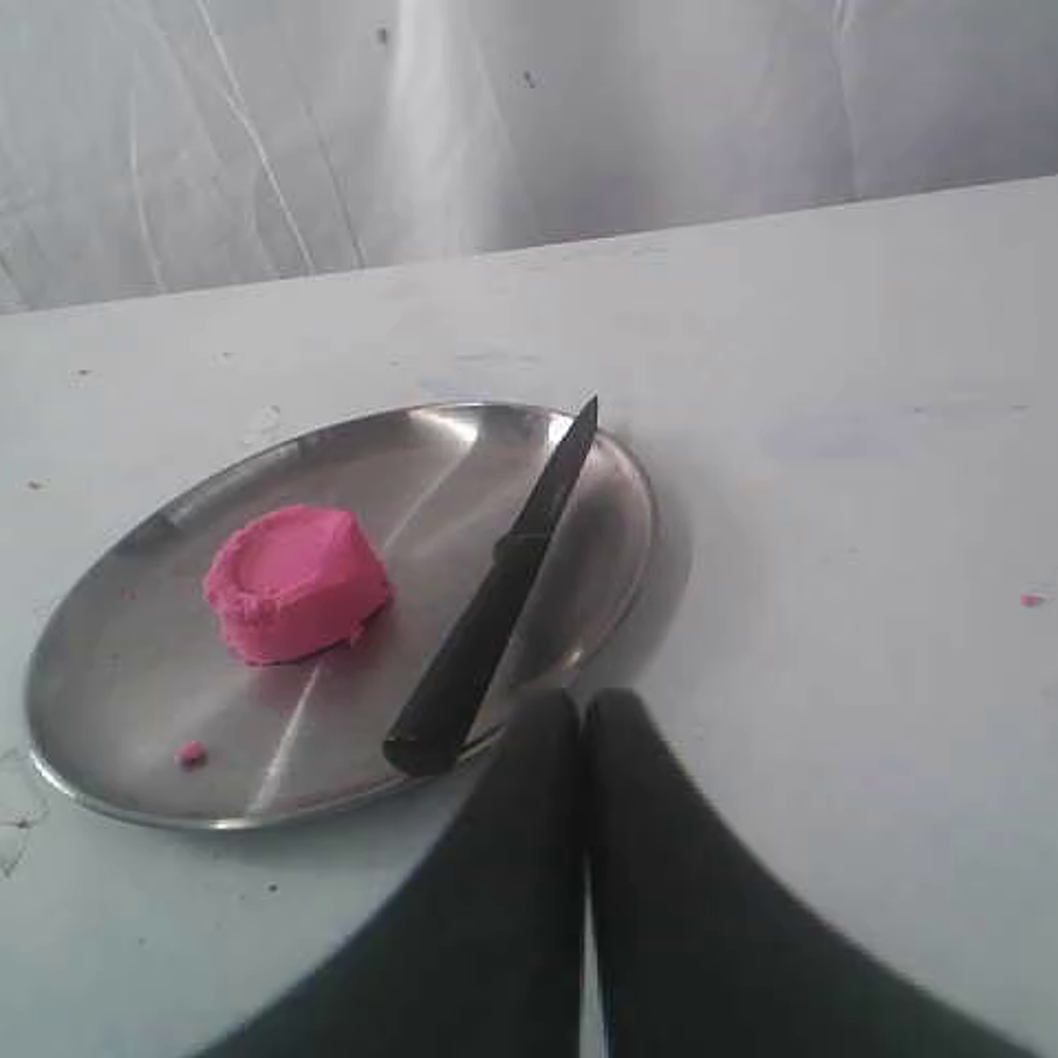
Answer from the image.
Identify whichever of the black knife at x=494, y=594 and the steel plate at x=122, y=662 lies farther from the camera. steel plate
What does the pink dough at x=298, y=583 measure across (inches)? 3
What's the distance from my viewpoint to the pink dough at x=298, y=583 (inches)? 17
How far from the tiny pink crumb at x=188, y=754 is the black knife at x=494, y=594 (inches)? 5
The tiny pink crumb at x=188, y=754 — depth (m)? 0.40
